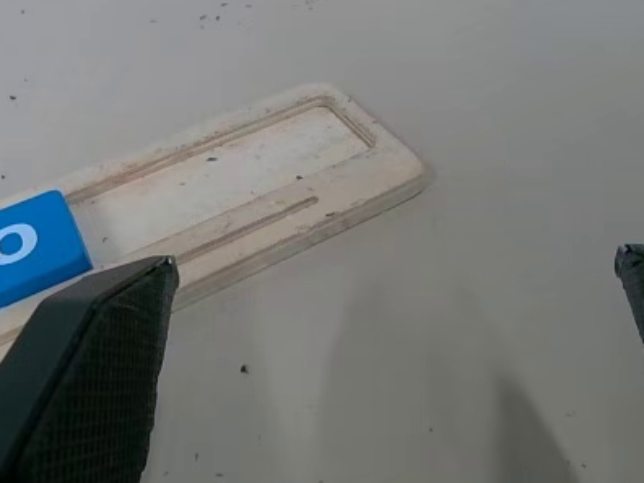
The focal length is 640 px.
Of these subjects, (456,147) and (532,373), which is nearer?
(532,373)

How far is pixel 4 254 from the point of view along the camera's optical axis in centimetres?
16.5

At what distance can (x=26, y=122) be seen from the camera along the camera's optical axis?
0.232 m

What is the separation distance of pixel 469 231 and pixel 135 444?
11.3 centimetres

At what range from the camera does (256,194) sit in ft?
0.630

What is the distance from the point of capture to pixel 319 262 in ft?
0.557

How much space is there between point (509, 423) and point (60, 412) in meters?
0.094

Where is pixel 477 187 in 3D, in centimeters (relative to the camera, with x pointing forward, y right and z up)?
(18.4, 4.5, 1.6)

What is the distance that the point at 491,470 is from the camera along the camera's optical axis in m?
0.123

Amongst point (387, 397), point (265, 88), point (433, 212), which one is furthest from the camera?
point (265, 88)

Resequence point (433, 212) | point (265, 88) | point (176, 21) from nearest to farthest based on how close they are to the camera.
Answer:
point (433, 212), point (265, 88), point (176, 21)

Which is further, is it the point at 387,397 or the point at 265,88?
the point at 265,88

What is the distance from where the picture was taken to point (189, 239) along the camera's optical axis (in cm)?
17.8

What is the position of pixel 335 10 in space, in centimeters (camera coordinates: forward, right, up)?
(27.2, 0.6, 9.8)

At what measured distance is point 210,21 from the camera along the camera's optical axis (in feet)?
0.903

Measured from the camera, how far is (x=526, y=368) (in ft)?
0.455

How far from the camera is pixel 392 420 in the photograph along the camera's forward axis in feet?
0.437

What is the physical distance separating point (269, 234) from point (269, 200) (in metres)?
0.015

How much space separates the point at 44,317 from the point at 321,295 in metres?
0.092

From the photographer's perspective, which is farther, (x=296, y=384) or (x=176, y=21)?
(x=176, y=21)

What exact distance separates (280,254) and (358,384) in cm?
4.6

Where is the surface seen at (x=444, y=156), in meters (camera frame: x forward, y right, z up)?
(0.196, 0.038, 0.026)
